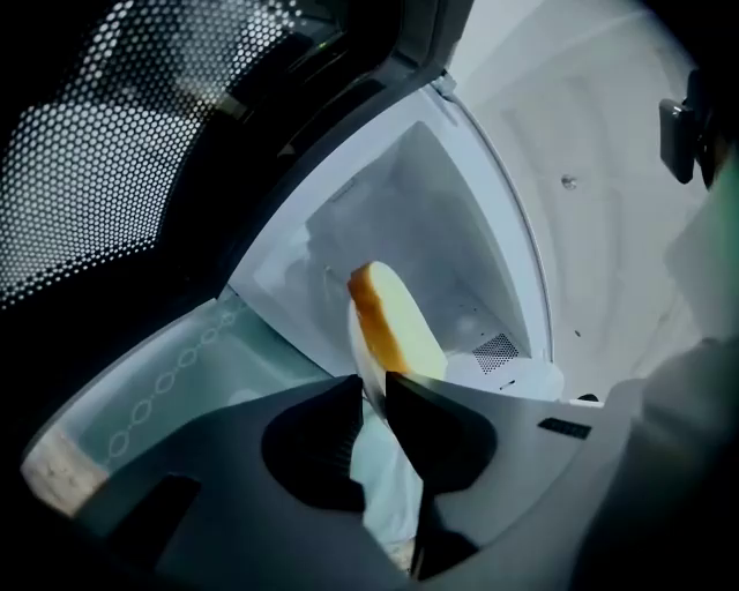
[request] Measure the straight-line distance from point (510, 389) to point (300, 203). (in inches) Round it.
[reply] 13
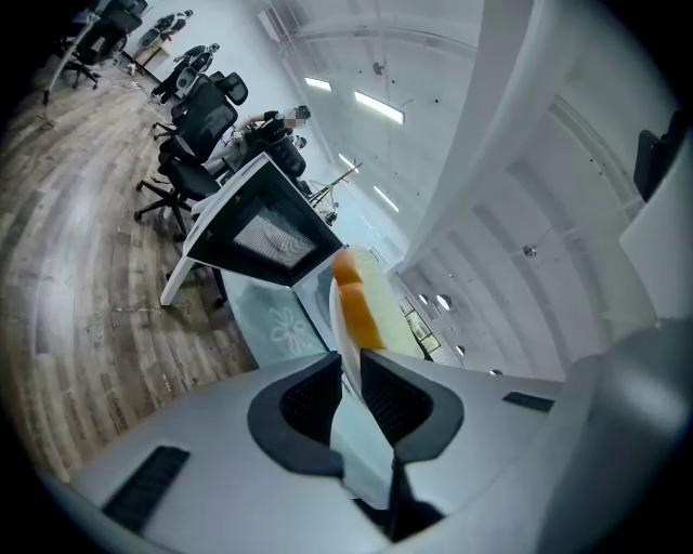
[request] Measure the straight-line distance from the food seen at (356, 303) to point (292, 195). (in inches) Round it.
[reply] 11
